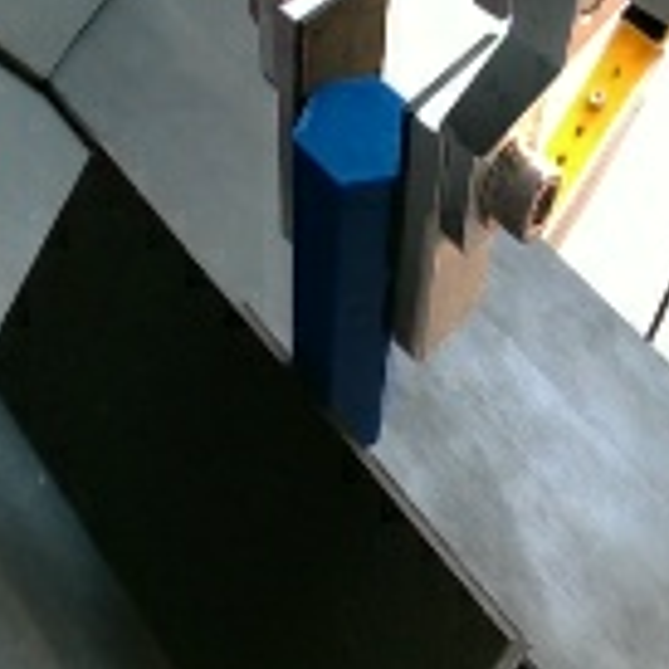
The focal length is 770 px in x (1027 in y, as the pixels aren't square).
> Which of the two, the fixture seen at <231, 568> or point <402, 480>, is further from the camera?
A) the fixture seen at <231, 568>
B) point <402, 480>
B
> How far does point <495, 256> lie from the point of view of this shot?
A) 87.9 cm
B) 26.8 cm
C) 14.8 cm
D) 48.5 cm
D
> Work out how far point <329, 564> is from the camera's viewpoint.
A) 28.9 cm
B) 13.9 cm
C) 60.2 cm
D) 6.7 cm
B
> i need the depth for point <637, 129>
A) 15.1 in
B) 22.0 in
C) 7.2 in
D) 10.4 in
B
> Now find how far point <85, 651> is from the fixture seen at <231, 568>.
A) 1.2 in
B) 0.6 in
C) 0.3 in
A
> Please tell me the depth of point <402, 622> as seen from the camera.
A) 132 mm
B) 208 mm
A
